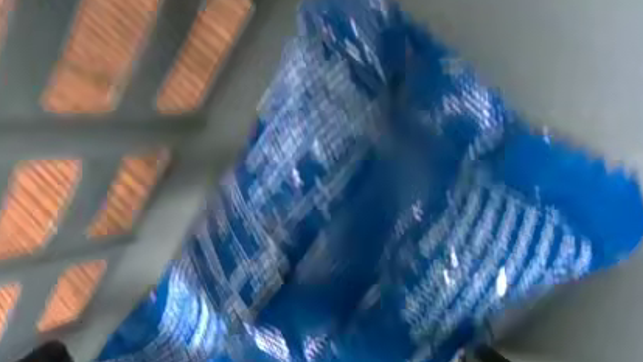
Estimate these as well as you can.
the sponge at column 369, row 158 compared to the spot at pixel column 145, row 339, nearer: Sponge not found
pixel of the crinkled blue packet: column 382, row 222
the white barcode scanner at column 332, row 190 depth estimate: White barcode scanner not found
